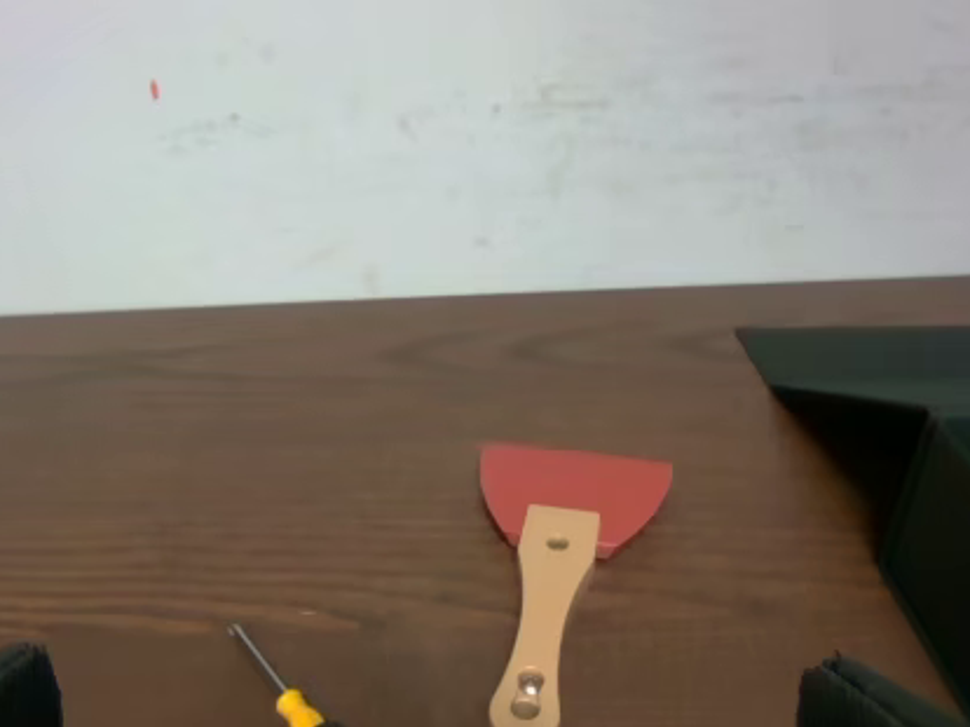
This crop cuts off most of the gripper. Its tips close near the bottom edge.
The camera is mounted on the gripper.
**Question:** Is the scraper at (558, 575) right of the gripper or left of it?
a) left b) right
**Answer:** b)

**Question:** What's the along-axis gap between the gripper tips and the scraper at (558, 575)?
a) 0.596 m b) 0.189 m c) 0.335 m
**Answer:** b)

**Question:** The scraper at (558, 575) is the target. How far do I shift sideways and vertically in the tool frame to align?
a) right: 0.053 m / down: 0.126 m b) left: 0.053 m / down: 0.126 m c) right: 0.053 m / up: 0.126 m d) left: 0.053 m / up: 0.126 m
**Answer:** a)

